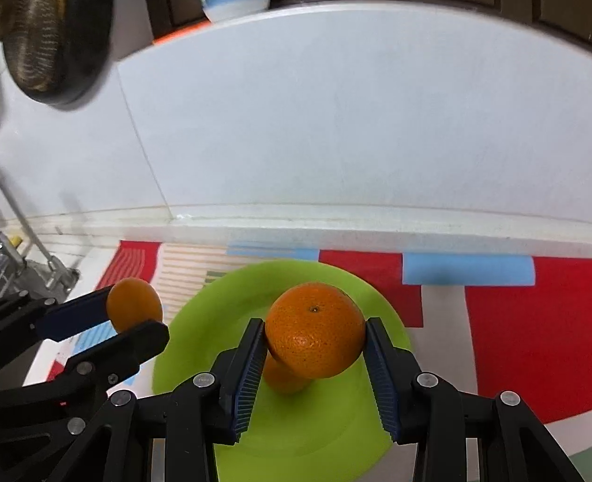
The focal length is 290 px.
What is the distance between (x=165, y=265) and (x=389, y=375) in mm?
320

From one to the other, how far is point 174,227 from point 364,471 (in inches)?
12.67

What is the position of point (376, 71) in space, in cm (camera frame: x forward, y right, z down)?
(18.6, 5.9, -13.0)

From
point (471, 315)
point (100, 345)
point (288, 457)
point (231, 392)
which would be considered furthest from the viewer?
point (471, 315)

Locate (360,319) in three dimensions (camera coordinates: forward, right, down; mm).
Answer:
(105, 24, 30)

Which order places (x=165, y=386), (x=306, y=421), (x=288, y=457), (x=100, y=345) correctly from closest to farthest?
(x=100, y=345), (x=288, y=457), (x=306, y=421), (x=165, y=386)

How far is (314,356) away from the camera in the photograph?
0.097 metres

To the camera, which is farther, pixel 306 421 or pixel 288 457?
pixel 306 421

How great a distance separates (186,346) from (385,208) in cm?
23.1

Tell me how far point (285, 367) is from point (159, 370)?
177 mm

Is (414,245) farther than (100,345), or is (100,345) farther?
(414,245)

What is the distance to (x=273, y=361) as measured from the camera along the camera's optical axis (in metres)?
0.196

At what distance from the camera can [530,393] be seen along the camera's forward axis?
0.524 ft

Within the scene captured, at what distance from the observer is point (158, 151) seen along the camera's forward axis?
0.912 feet

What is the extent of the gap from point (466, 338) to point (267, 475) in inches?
7.96

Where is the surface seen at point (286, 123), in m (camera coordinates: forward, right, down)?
(0.234, -0.009, -0.101)

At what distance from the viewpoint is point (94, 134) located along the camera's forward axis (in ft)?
0.895

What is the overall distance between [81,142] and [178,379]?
1.024 ft

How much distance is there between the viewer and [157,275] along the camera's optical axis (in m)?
0.328

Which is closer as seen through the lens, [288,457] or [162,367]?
[288,457]

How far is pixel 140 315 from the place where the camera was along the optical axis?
12.1cm

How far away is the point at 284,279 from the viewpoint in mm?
280

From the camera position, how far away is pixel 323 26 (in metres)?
0.169
